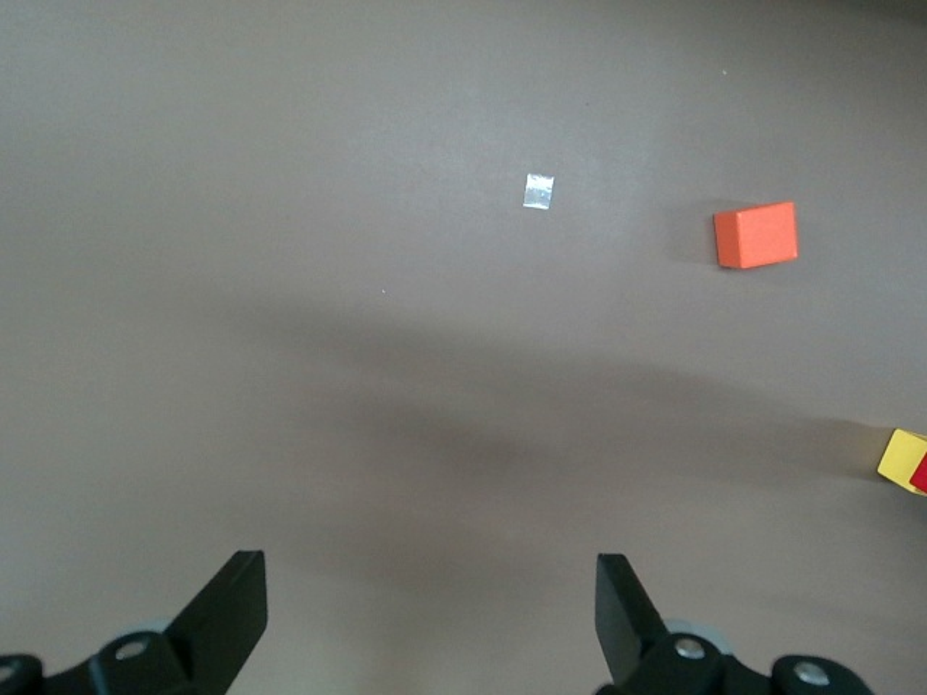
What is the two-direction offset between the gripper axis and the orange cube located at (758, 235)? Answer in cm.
right by 26, up by 14

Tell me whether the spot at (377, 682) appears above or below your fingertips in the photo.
below

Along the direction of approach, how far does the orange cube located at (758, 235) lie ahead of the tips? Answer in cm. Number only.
33

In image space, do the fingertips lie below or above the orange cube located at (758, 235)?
below

